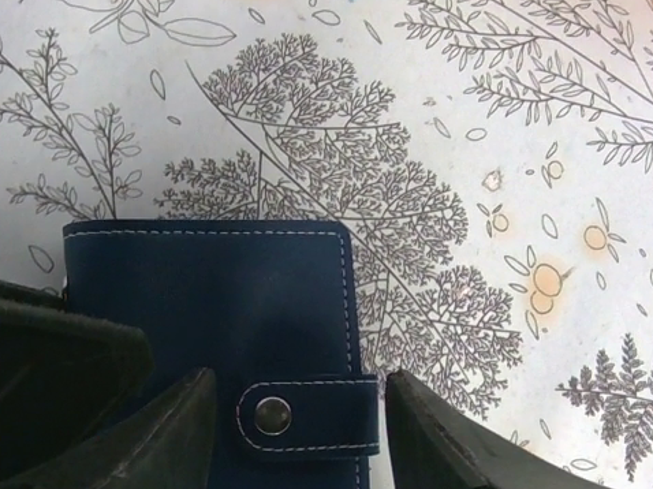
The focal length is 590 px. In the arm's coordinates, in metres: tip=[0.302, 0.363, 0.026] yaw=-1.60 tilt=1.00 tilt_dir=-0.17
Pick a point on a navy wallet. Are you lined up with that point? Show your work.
Navy wallet: at (234, 290)
Spot straight below the gripper: (299, 384)
Offset right in the picture: about -0.017 m
Offset up in the picture: about 0.024 m
Picture right, in the arm's axes = (cos(yaw), sin(yaw)) = (cos(-1.60), sin(-1.60)) = (-0.029, -1.000)
Picture up, in the arm's axes = (-sin(yaw), cos(yaw)) = (1.000, -0.029)
Move = offset right * picture right + offset up * picture up = -0.017 * (-0.029, -1.000) + 0.024 * (1.000, -0.029) = (0.024, 0.016) m
Goal = tip + move = (0.302, 0.363) + (0.024, 0.016) = (0.326, 0.379) m
Distance to move = sqrt(0.024^2 + 0.016^2) = 0.029 m
Lined up (within 0.02 m)? 0.029 >= 0.02, so no
